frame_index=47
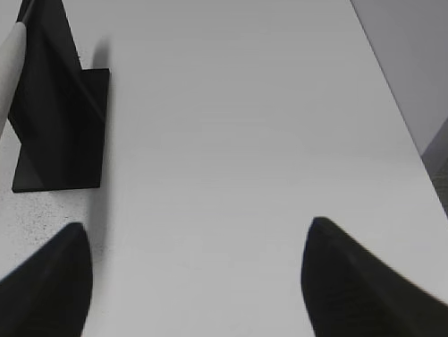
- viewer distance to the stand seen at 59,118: 37.3 cm
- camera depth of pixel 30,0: 35.2 cm
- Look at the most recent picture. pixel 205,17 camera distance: 53.5 cm
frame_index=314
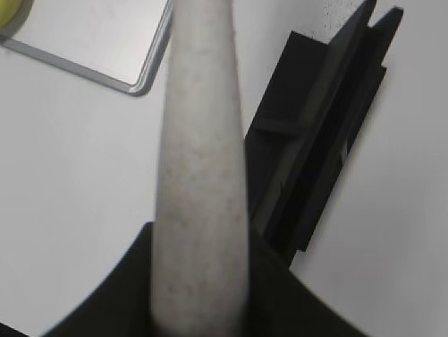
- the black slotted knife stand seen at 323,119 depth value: 23.0 cm
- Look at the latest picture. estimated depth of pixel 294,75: 34.5 cm
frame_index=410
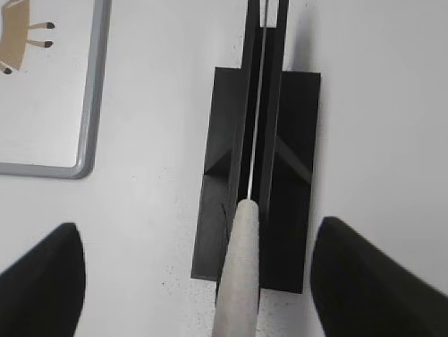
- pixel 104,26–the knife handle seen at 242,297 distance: 25.6 cm
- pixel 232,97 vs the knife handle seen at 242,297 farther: pixel 232,97
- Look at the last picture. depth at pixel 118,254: 32.3 cm
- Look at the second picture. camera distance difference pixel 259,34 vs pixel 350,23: 8.3 cm
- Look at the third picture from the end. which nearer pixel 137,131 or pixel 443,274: pixel 443,274
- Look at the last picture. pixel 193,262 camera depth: 31.4 cm
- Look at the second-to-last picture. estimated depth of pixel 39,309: 36.7 cm
